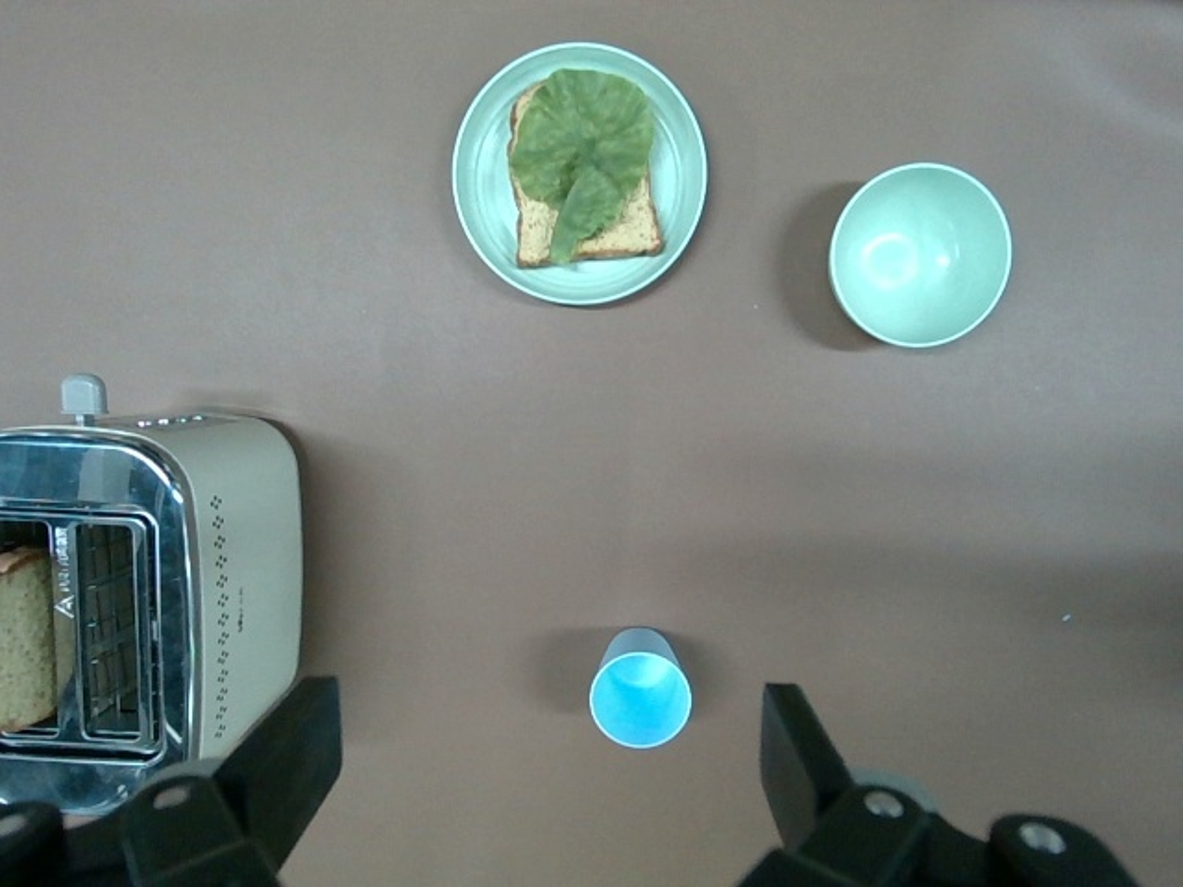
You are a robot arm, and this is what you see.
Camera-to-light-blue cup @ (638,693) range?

0.599 m

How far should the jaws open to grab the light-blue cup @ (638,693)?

0.078 m

